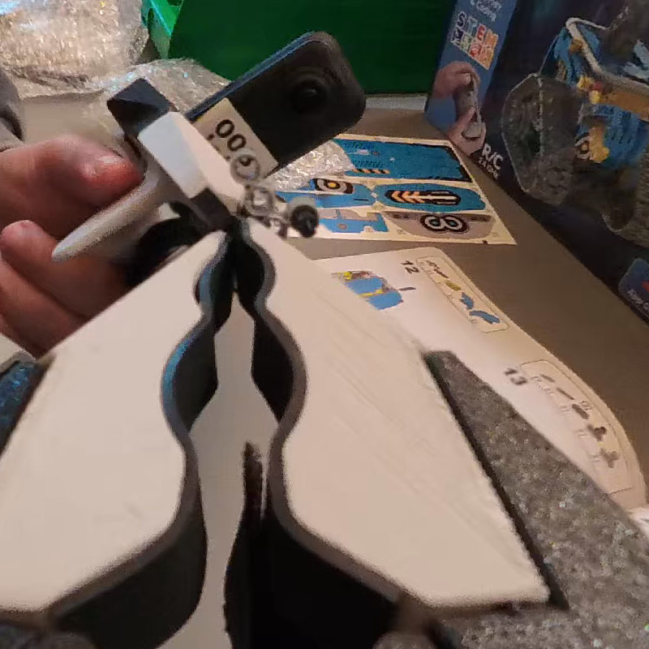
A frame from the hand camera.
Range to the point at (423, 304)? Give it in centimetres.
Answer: 36.7 centimetres
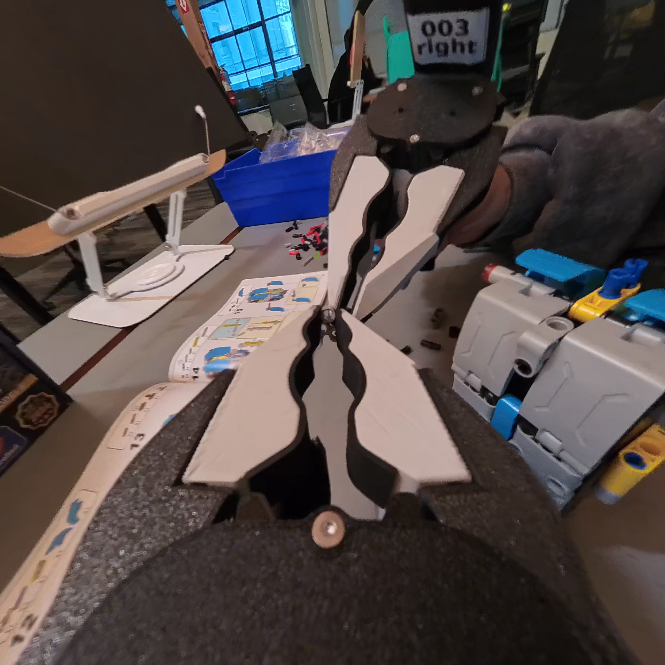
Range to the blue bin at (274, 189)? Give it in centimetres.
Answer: 52.2 centimetres
